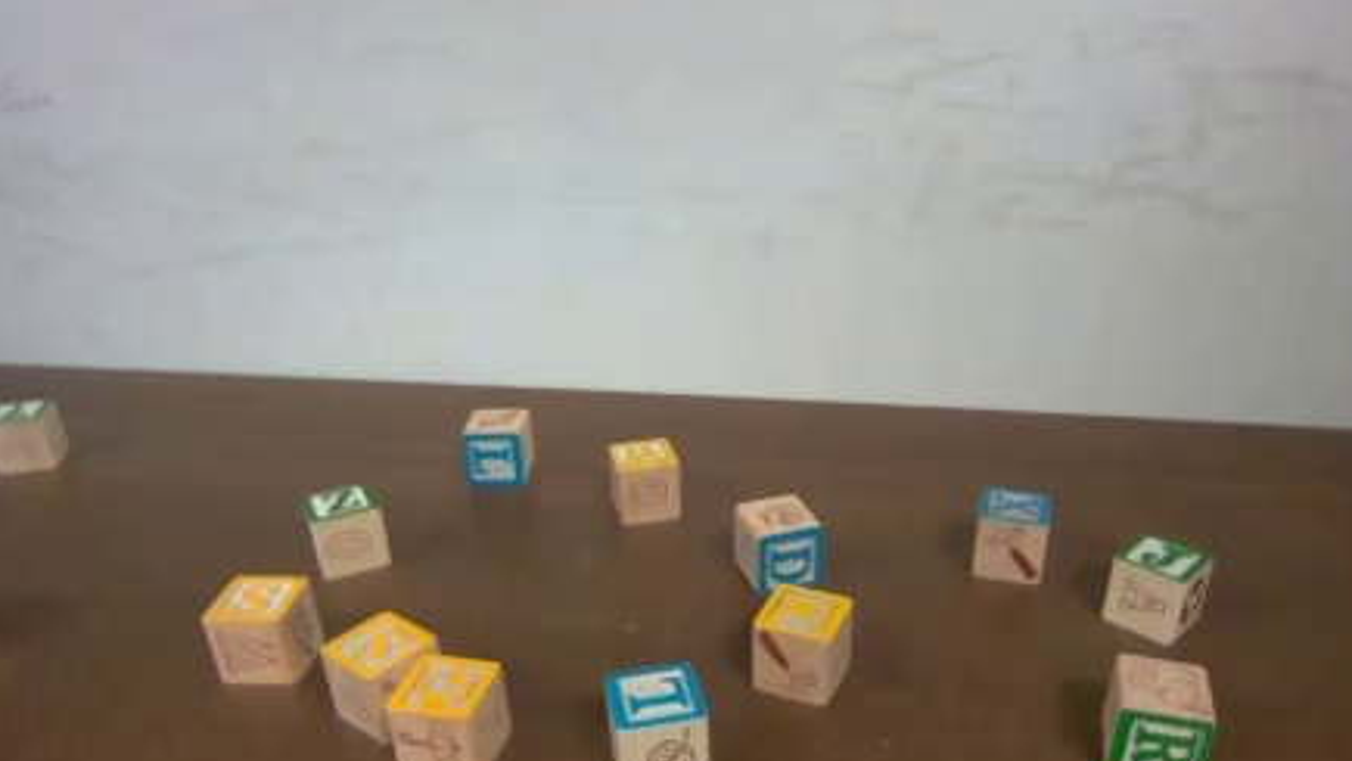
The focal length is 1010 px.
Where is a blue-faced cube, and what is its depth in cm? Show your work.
Location: (778, 526)
Edges: (734, 553), (822, 534)
Span in the image = sqrt((822 - 734)^2 + (553 - 534)^2) = 90 px
True span: about 4.0 cm
Distance = focal length * true span / span in the image = 1010 * 4.0 / 90 = 44.9 cm
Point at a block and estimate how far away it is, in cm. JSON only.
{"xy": [1157, 694], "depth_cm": 33.5}
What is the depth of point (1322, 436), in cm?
58.5
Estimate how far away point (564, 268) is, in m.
0.614
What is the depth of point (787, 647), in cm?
37.1
